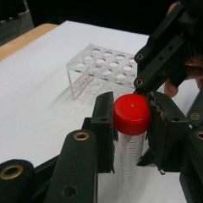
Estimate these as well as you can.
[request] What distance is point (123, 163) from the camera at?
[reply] 11.0 centimeters
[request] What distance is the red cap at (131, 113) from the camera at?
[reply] 8.4 centimeters
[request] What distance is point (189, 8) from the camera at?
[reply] 13.0 centimeters
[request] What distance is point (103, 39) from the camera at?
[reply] 50.8 centimeters
